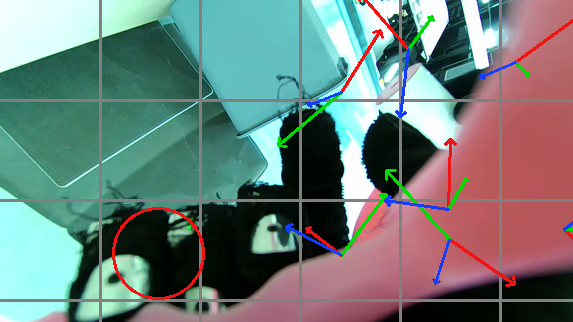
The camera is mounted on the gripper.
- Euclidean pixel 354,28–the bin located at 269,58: 28.9 inches
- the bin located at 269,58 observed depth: 15.4 inches
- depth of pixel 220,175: 20.1 inches
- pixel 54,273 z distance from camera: 13.2 inches
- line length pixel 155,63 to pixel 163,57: 1.0 inches
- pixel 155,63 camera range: 18.8 inches
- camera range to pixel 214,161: 20.0 inches
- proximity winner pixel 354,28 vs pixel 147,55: Pixel 147,55
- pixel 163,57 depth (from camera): 19.3 inches
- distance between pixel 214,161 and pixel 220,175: 1.2 inches
